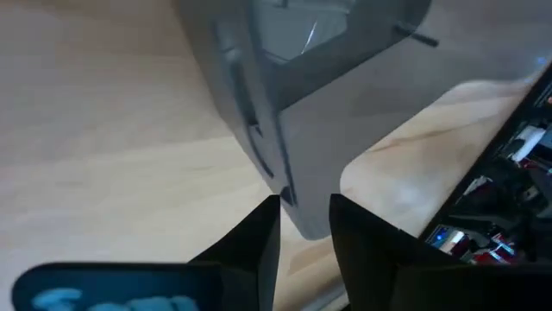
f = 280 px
Q1. Is the spot at (59, 182) farther from the camera than the spot at (442, 191), or is it the other way around?
A: the spot at (59, 182)
B: the spot at (442, 191)
A1. B

Q2. Which sits in front relative to the camera, the spot at (410, 130) or the spot at (111, 221)?
A: the spot at (111, 221)
B: the spot at (410, 130)
A2. A

Q3. Looking at this photo, what's the depth of the spot at (325, 32)?
A: 7.4 inches
B: 11.4 inches
C: 3.1 inches
D: 4.8 inches
A3. A

Q4. The spot at (123, 190) closer than the spot at (448, 132)?
A: No
B: Yes
A4. B

Q5. Distance, the spot at (123, 190) to the spot at (448, 132)?
A: 35.1 inches
B: 18.5 inches
A5. B

Q6. How far is the spot at (325, 32) located from the spot at (111, 221)?
A: 35.6 inches
B: 78.2 inches
C: 16.2 inches
D: 7.4 inches
A6. D

